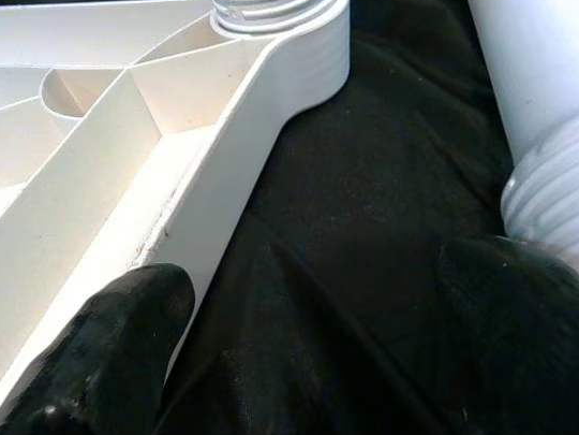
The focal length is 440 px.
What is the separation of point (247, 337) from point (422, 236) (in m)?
0.066

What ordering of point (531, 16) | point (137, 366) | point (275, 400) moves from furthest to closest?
point (531, 16)
point (275, 400)
point (137, 366)

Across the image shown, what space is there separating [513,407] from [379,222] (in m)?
0.084

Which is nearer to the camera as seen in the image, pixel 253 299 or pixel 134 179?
pixel 253 299

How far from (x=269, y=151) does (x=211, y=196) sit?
5.2 centimetres

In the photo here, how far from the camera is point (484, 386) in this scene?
82 mm

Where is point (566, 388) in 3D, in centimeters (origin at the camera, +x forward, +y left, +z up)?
(6.3, -3.9, -2.4)

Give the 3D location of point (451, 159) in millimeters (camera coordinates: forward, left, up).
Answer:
(167, -61, 22)

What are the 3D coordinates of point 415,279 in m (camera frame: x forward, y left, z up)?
(0.133, -0.038, -0.019)

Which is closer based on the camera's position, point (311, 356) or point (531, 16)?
point (311, 356)

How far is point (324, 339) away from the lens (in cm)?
11.8

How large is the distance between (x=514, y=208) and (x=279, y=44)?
10.0 cm

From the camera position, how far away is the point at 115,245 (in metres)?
0.163

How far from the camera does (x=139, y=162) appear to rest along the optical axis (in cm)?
19.3

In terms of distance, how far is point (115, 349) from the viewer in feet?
0.210

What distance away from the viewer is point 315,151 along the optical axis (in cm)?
18.2

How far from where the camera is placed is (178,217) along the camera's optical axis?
111 mm

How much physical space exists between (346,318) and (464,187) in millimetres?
71

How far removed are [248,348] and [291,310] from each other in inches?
0.65

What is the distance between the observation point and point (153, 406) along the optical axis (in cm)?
7.8

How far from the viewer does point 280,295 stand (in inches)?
5.21

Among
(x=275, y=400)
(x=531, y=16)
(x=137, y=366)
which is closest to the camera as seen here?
(x=137, y=366)
